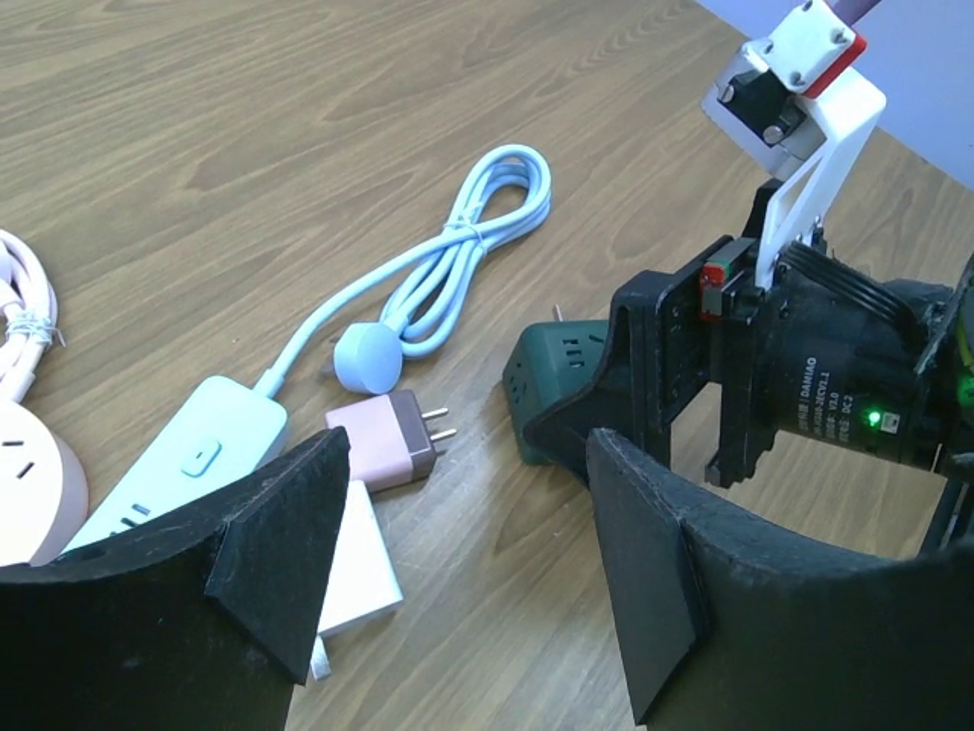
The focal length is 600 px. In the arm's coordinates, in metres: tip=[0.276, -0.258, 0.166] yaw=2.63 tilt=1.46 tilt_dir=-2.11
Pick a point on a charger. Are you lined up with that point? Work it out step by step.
Charger: pixel (381, 442)
Going straight down, the gripper lands at: (413, 584)
Error right in the picture ≈ -0.022 m
Error up in the picture ≈ 0.058 m
Picture right, in the arm's axes = (cos(yaw), sin(yaw)) = (cos(2.63), sin(2.63)) = (-0.872, 0.490)
Picture up, in the arm's axes = (-sin(yaw), cos(yaw)) = (-0.490, -0.872)
Move = error right · picture right + error up · picture up = -0.022 · (-0.872, 0.490) + 0.058 · (-0.490, -0.872) = (-0.009, -0.061) m
Goal = tip + move = (0.276, -0.258) + (-0.009, -0.061) = (0.267, -0.319) m
Length of the move = √((-0.009)² + (-0.061)²) = 0.062 m
Lined up (within 0.02 m)? 0.062 ≥ 0.02, so no
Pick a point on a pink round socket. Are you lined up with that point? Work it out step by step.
Pink round socket: pixel (26, 480)
Going straight down, the gripper lands at: (413, 584)
Error right in the picture ≈ -0.160 m
Error up in the picture ≈ 0.025 m
Picture right, in the arm's axes = (cos(yaw), sin(yaw)) = (cos(2.63), sin(2.63)) = (-0.872, 0.490)
Picture up, in the arm's axes = (-sin(yaw), cos(yaw)) = (-0.490, -0.872)
Move = error right · picture right + error up · picture up = -0.160 · (-0.872, 0.490) + 0.025 · (-0.490, -0.872) = (0.127, -0.100) m
Goal = tip + move = (0.276, -0.258) + (0.127, -0.100) = (0.403, -0.358) m
Length of the move = √(0.127² + (-0.100)²) = 0.162 m
Lined up (within 0.02 m)? 0.162 ≥ 0.02, so no
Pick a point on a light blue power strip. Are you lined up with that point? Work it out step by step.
Light blue power strip: pixel (175, 465)
Going straight down, the gripper lands at: (413, 584)
Error right in the picture ≈ -0.107 m
Error up in the picture ≈ 0.037 m
Picture right, in the arm's axes = (cos(yaw), sin(yaw)) = (cos(2.63), sin(2.63)) = (-0.872, 0.490)
Picture up, in the arm's axes = (-sin(yaw), cos(yaw)) = (-0.490, -0.872)
Move = error right · picture right + error up · picture up = -0.107 · (-0.872, 0.490) + 0.037 · (-0.490, -0.872) = (0.075, -0.085) m
Goal = tip + move = (0.276, -0.258) + (0.075, -0.085) = (0.351, -0.343) m
Length of the move = √(0.075² + (-0.085)²) = 0.113 m
Lined up (within 0.02 m)? 0.113 ≥ 0.02, so no
